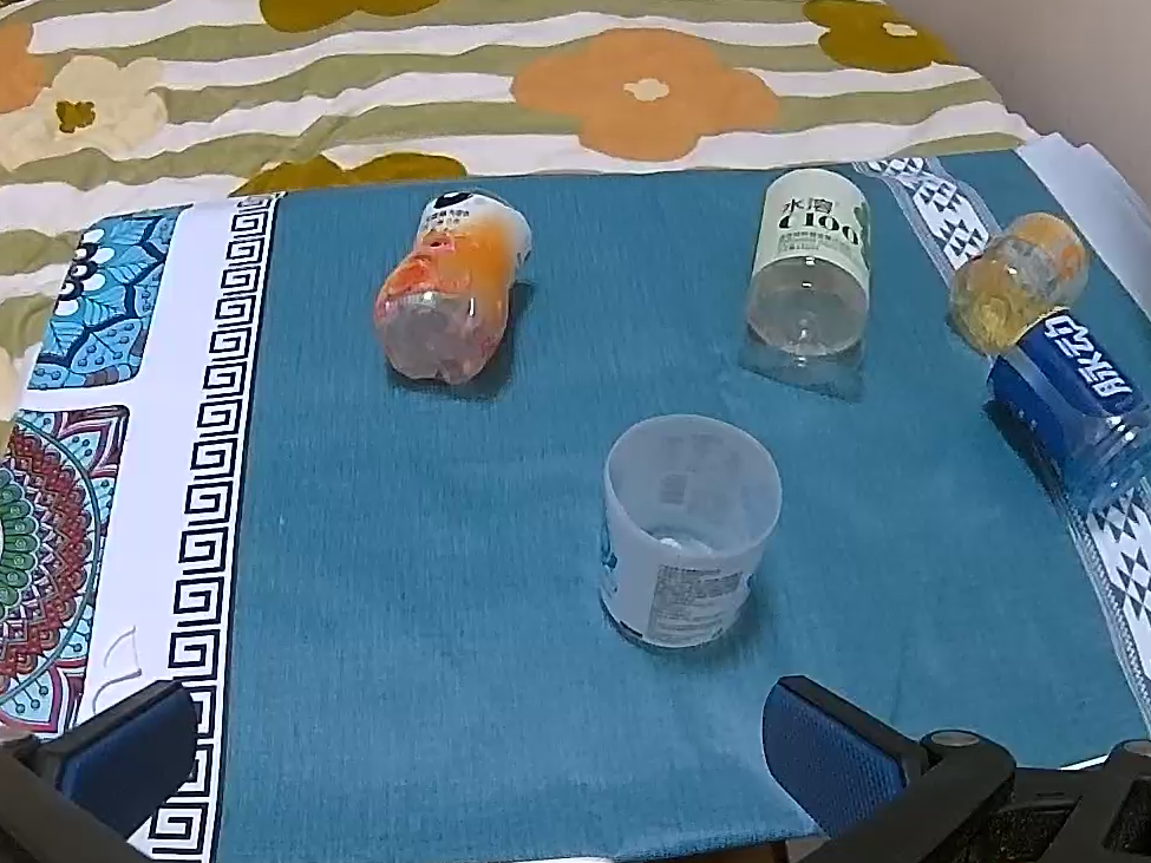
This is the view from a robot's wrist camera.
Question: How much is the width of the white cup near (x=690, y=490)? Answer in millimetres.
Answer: Approximately 61 millimetres.

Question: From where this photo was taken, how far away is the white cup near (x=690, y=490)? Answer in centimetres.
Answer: I'd estimate 31.7 centimetres.

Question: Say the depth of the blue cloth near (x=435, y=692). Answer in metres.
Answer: About 0.338 metres.

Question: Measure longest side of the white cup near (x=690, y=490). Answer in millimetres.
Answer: Approximately 89 millimetres.

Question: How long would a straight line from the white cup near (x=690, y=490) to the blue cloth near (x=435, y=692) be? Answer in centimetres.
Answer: Estimated: 12.5 centimetres.

